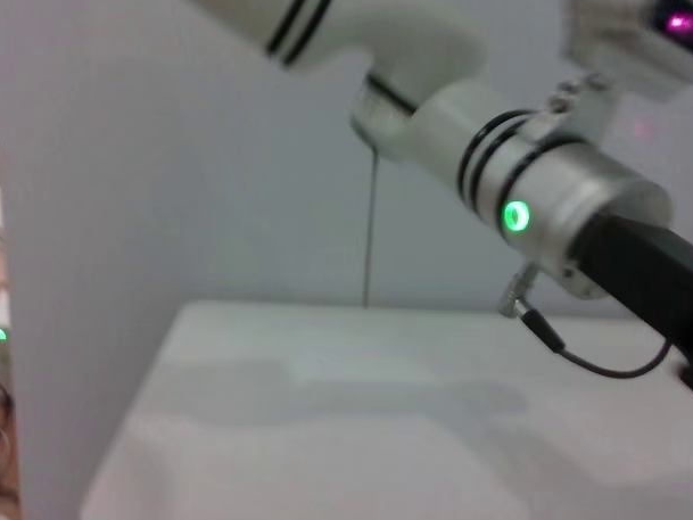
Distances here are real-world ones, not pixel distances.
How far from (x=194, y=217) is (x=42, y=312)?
0.650ft

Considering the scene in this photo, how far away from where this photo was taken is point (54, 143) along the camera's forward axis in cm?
71.1

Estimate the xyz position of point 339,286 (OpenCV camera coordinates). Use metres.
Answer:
(-0.008, 0.030, 0.777)

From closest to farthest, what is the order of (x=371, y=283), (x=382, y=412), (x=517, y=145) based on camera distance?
(x=517, y=145)
(x=382, y=412)
(x=371, y=283)

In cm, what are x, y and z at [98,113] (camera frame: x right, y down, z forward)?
(-25.1, -14.9, 70.5)

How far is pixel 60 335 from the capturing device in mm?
772

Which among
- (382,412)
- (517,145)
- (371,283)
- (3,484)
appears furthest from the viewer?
(3,484)

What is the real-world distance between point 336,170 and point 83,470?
464mm

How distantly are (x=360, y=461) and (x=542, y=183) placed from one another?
0.779 feet

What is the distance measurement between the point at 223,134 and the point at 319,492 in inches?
15.88

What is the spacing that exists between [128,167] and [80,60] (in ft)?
0.369

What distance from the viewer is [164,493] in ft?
1.433

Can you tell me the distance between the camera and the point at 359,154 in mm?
733

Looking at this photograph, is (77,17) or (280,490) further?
(77,17)

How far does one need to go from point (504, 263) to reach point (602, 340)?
0.477 ft

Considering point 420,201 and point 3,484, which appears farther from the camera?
point 3,484

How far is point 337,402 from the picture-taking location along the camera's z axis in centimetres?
57.7

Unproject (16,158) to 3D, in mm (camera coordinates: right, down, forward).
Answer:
(-337, -104, 713)

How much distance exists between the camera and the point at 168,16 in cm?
68.1

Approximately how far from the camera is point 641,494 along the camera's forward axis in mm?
492

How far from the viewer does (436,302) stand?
79.2 cm

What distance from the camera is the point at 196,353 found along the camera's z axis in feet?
2.111

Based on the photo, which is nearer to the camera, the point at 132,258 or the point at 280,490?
the point at 280,490
